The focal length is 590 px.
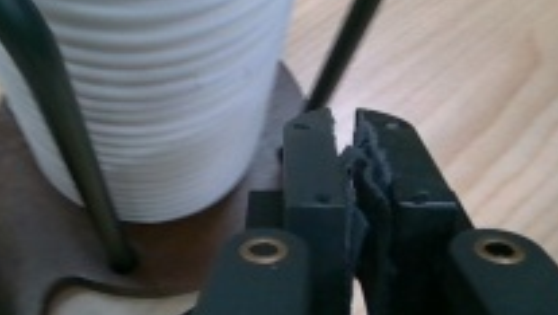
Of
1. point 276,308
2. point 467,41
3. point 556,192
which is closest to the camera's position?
point 276,308

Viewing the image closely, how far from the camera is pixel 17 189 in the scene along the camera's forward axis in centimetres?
18.2

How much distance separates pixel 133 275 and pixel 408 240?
11.9 centimetres

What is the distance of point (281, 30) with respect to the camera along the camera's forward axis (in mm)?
144

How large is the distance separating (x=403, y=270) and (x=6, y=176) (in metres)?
0.147

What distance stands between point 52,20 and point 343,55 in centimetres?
7.3

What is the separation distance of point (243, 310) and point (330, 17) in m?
0.204

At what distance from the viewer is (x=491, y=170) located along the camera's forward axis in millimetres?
227

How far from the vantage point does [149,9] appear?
0.325ft

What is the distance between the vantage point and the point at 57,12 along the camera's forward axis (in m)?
0.097

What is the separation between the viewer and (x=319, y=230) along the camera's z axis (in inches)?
2.95

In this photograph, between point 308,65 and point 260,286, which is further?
point 308,65

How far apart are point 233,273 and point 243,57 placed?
0.227 ft

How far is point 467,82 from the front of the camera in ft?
0.806

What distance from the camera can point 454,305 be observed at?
69 mm

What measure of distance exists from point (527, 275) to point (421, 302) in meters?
0.017

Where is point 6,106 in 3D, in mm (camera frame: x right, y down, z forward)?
(-90, -17, 194)

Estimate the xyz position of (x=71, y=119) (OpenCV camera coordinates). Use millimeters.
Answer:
(-35, -6, 99)

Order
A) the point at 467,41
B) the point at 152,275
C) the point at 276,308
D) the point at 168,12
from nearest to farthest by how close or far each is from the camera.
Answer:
the point at 276,308 → the point at 168,12 → the point at 152,275 → the point at 467,41

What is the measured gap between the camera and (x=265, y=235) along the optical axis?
0.252 feet

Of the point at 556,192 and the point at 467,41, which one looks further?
the point at 467,41

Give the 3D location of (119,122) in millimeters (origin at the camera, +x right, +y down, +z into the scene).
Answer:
(-35, -8, 128)

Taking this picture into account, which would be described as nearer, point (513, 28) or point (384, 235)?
point (384, 235)
